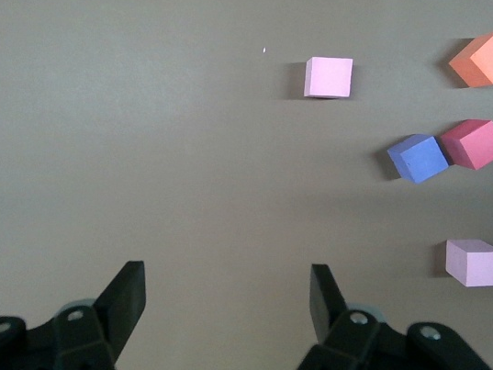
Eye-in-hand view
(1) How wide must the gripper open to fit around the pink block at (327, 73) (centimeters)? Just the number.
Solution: 6.8
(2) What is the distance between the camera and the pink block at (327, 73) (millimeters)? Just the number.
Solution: 552
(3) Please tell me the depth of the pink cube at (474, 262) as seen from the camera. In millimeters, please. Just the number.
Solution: 590
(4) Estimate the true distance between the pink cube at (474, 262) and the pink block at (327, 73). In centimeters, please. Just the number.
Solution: 40.0
